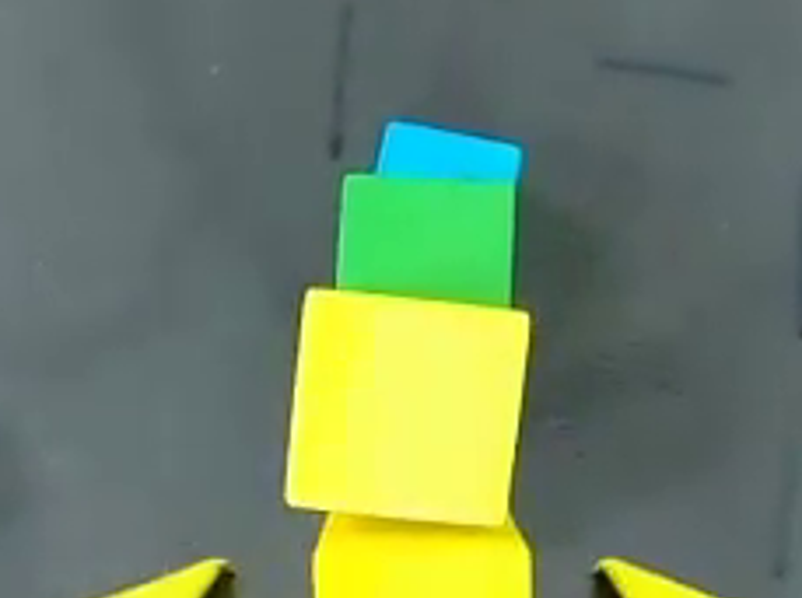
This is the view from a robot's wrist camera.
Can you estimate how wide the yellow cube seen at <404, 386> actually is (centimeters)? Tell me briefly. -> It's about 2.9 cm across.
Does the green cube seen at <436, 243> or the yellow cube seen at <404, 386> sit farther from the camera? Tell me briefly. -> It's the green cube.
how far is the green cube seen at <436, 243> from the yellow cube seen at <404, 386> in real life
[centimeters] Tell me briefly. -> 3.7 cm or so.
